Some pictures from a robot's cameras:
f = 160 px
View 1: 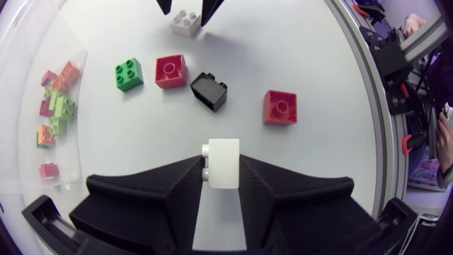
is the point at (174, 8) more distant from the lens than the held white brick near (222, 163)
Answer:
yes
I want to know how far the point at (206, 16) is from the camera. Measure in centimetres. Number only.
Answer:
16.3
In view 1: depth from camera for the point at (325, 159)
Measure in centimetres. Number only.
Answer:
16.2
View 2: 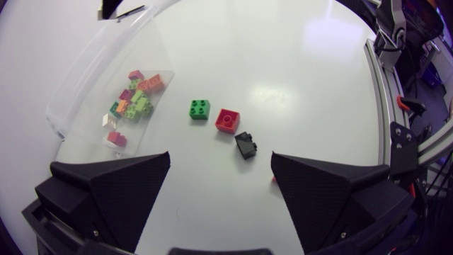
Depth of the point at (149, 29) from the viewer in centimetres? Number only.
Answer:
24.9
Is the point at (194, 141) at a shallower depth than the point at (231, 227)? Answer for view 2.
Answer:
no
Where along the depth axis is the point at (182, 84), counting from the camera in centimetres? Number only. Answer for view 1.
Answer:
17.8
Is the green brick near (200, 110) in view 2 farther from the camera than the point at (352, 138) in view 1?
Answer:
yes
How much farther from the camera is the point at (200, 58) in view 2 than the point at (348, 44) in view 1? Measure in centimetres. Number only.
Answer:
18.3
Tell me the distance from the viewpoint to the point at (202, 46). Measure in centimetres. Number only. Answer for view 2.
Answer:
41.1
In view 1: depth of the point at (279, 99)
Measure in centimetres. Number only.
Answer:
16.3
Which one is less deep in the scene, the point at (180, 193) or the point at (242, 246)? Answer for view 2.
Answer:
point at (242, 246)
